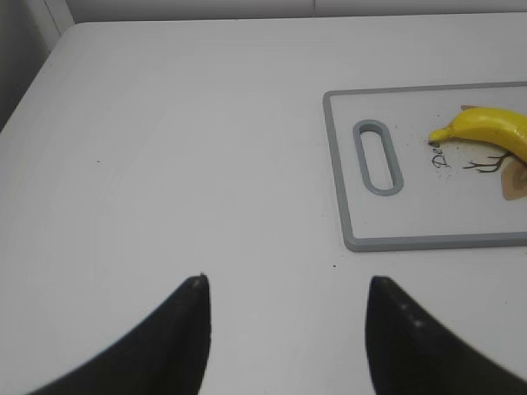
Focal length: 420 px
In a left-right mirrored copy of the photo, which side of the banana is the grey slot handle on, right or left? Right
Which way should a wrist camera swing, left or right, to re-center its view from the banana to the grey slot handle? Left
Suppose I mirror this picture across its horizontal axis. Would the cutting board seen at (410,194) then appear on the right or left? Right
